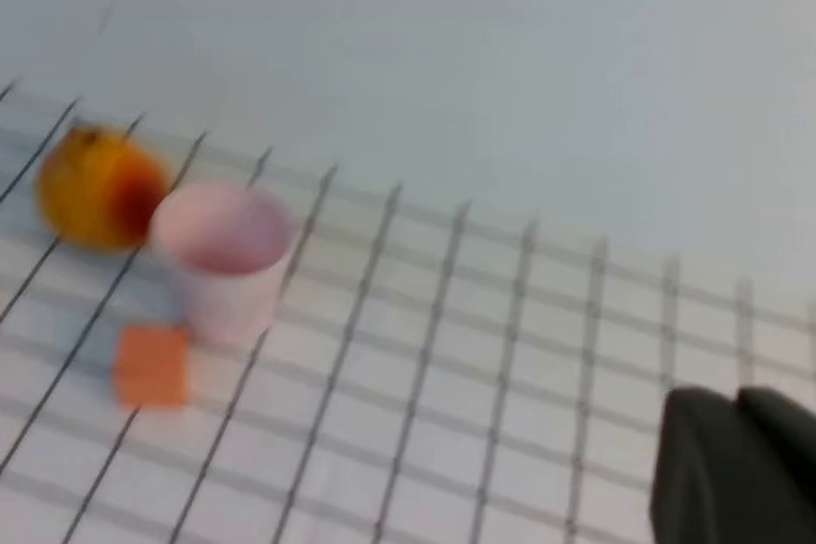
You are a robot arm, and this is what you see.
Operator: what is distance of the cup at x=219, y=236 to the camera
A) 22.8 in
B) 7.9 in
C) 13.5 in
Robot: A)
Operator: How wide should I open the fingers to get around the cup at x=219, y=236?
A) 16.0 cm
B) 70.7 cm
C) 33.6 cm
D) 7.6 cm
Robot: D)
